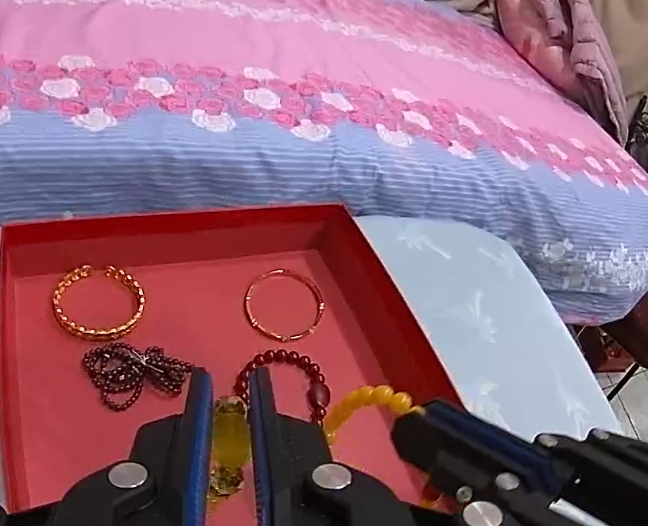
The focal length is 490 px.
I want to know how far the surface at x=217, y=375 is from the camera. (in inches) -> 11.2 inches or so.
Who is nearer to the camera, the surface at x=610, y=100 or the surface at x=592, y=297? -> The surface at x=592, y=297 is nearer the lens.
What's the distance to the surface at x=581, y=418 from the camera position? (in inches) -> About 14.3 inches from the camera.
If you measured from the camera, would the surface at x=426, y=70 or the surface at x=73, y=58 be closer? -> The nearer one is the surface at x=73, y=58.
